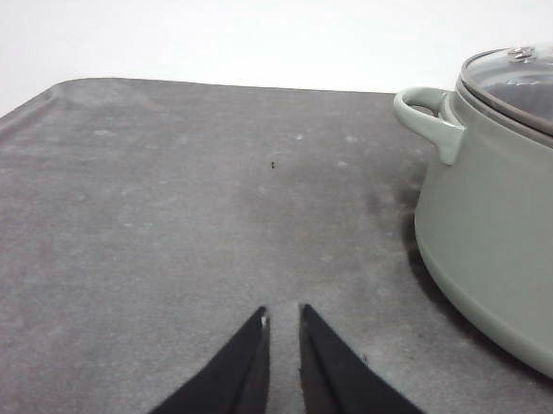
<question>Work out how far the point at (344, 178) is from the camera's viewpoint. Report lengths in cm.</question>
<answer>45.5 centimeters or so.</answer>
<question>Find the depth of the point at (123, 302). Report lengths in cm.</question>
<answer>About 29.1 centimeters from the camera.</answer>
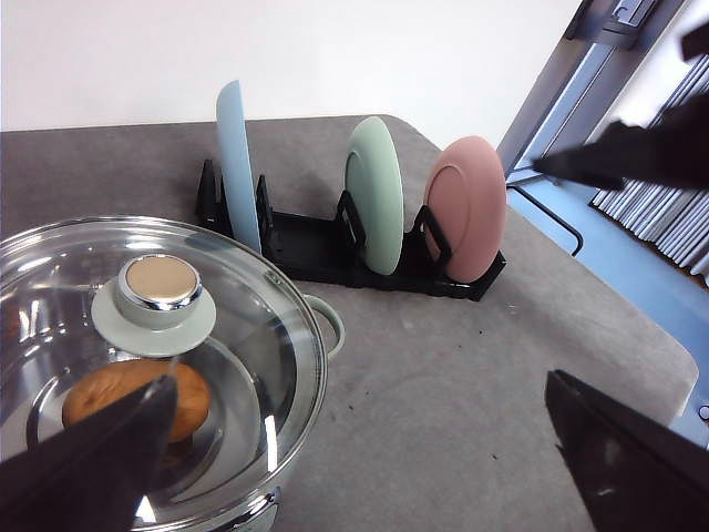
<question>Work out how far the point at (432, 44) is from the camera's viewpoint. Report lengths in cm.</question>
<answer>114.2 centimeters or so.</answer>
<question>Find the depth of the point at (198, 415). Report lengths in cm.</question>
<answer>About 35.8 centimeters from the camera.</answer>
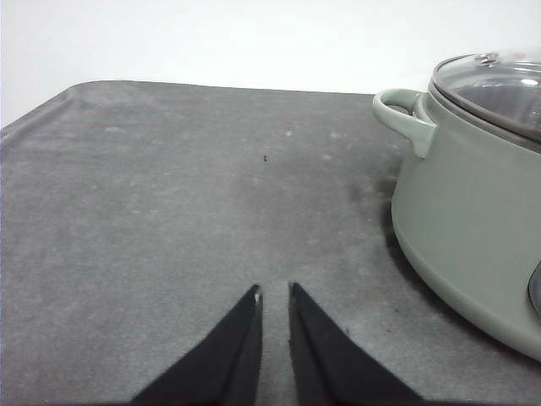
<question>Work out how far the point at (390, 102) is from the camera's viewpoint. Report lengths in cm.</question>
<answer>30.5 centimeters or so.</answer>
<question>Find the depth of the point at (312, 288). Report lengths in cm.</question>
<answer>About 29.1 centimeters from the camera.</answer>
